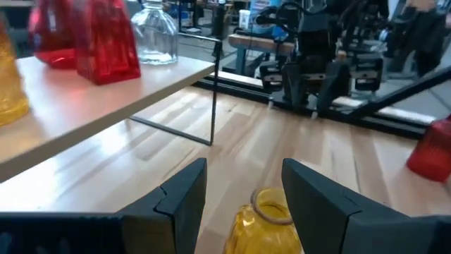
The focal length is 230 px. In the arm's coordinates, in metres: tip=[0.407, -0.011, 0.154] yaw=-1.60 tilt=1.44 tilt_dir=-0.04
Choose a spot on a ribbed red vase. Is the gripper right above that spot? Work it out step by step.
Ribbed red vase: at (430, 159)
Where the gripper would land: below the picture
Gap right in the picture ≈ 0.341 m
Gap up in the picture ≈ 0.223 m
Picture right, in the arm's axes = (cos(yaw), sin(yaw)) = (cos(-1.60), sin(-1.60)) = (-0.029, -1.000)
Picture up, in the arm's axes = (-sin(yaw), cos(yaw)) = (1.000, -0.029)
Move = gap right × picture right + gap up × picture up = 0.341 × (-0.029, -1.000) + 0.223 × (1.000, -0.029) = (0.213, -0.347) m
New position = tip + move = (0.407, -0.011) + (0.213, -0.347) = (0.620, -0.358) m
Length of the move = √(0.213² + (-0.347)²) = 0.407 m
Lined up (within 0.02 m)? 0.407 ≥ 0.02, so no
